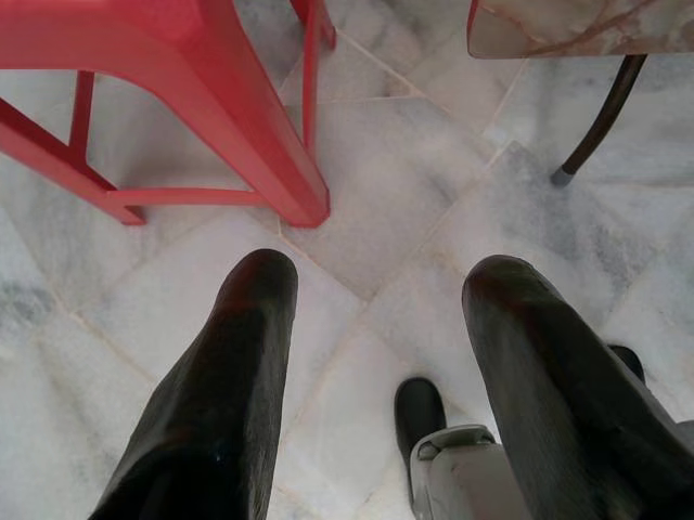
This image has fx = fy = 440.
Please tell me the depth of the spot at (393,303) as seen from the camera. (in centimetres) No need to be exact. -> 66 cm
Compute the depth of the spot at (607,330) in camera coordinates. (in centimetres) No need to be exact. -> 63 cm
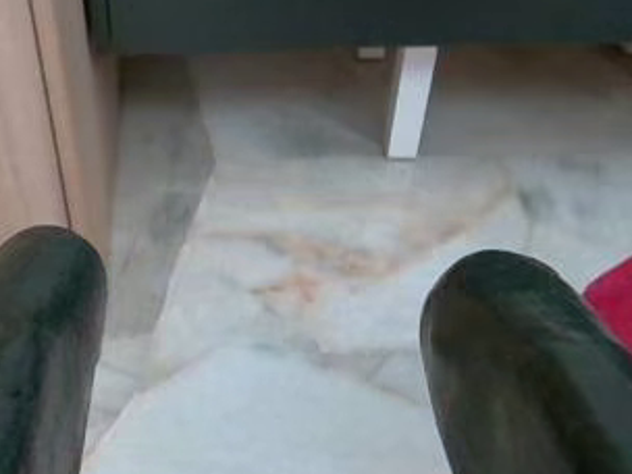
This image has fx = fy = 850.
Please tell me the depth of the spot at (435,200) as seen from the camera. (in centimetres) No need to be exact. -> 107 cm
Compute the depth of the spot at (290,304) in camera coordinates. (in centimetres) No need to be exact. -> 92 cm
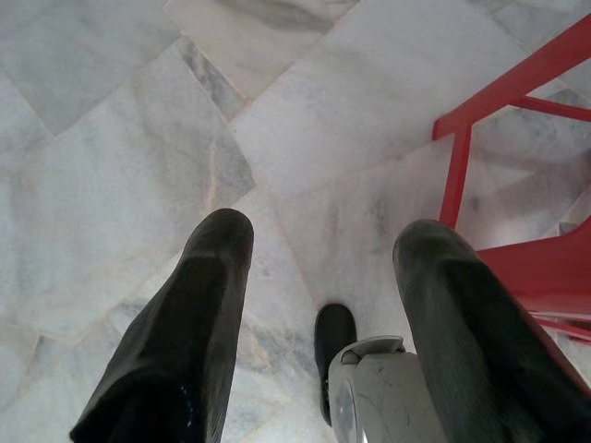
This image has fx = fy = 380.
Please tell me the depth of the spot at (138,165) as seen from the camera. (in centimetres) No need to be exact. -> 70 cm
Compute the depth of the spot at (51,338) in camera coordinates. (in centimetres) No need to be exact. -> 68 cm
